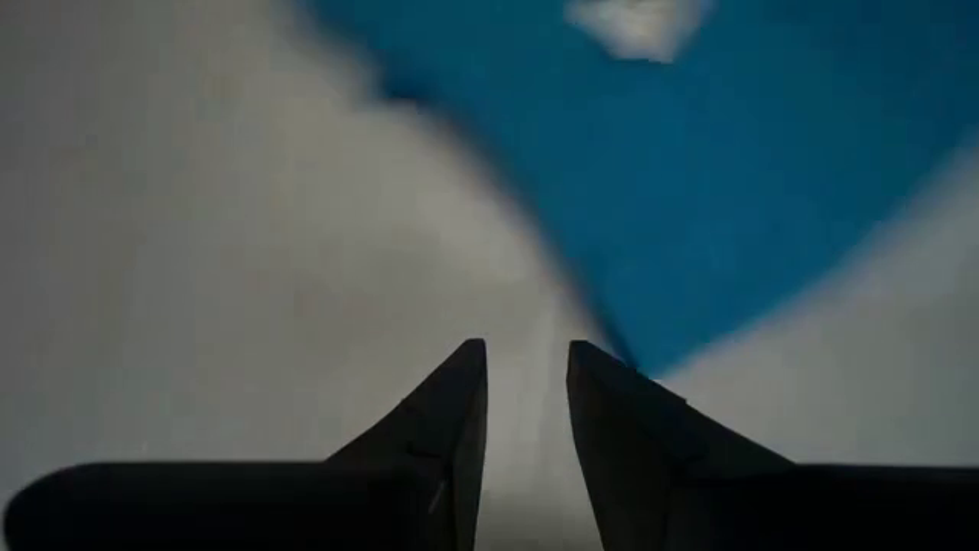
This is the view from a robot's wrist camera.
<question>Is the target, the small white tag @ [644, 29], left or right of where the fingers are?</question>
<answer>Right, as far as I can tell.</answer>
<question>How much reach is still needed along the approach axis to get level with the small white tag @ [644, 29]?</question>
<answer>0.162 meters more.</answer>
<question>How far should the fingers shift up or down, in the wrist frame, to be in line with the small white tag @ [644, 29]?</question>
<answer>0.087 meters up in the wrist view.</answer>
